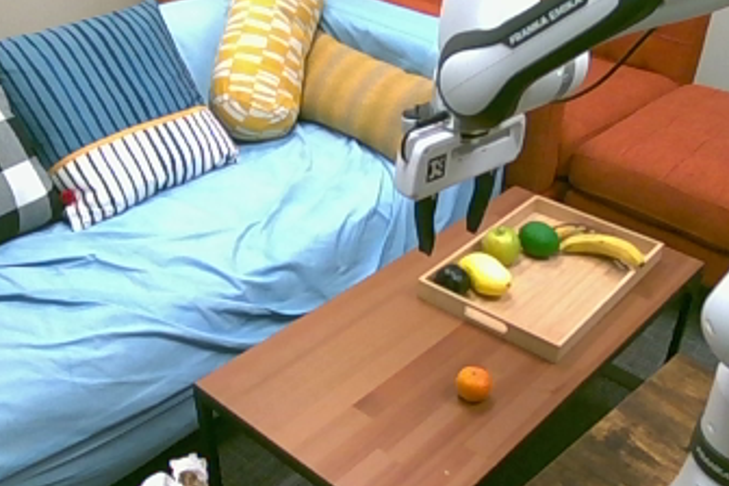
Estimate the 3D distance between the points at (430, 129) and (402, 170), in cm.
5.8
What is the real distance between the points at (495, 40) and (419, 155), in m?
0.197
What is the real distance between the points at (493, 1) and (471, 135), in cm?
16.4
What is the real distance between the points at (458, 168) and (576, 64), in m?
0.201
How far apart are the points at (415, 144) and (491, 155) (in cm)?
13.7
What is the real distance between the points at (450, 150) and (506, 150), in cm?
10.9
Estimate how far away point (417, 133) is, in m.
0.997
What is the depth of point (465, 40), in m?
0.857
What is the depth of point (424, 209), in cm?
107.2
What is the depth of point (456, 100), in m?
0.873
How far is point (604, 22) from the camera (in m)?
0.759
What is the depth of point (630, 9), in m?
0.744
